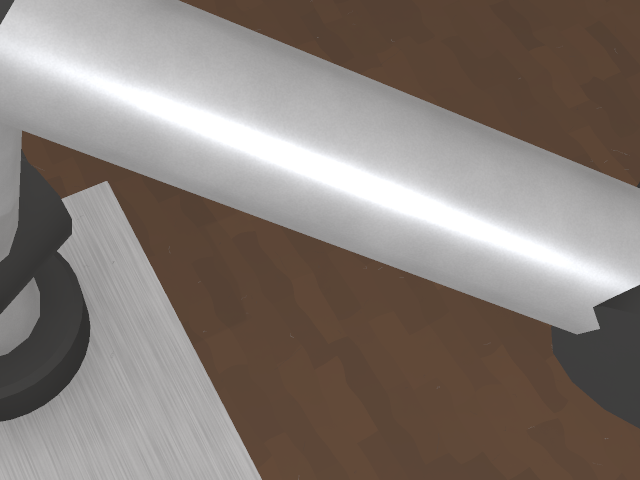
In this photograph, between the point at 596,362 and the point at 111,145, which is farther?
the point at 596,362

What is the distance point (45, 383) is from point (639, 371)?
326 mm

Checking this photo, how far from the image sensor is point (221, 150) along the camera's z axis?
0.403m

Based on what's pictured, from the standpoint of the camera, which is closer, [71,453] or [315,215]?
[315,215]

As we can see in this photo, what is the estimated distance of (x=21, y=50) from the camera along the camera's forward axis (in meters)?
0.383

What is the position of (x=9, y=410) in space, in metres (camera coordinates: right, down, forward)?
(-0.166, 0.091, 0.644)

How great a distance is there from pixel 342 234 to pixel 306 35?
4.660 ft

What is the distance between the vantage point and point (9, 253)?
1.883 ft

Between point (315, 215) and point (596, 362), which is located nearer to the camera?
point (315, 215)

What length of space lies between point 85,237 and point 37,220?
13.7 centimetres

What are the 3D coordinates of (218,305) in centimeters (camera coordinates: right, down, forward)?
(-13.2, 8.5, 156.7)

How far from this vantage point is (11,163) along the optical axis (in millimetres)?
487

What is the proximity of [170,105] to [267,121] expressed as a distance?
33 millimetres

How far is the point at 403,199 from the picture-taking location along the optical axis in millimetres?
416

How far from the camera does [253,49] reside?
0.408 meters

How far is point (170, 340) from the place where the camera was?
26.92 inches

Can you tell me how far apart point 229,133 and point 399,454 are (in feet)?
3.631

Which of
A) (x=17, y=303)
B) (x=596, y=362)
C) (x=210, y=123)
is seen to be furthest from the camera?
(x=17, y=303)

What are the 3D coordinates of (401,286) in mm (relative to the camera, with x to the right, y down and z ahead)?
(107, 61, 1584)

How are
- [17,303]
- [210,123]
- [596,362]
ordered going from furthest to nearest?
[17,303] → [596,362] → [210,123]

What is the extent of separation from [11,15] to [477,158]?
164 mm

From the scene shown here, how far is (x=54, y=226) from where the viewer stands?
595mm

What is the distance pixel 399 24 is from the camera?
5.992 feet
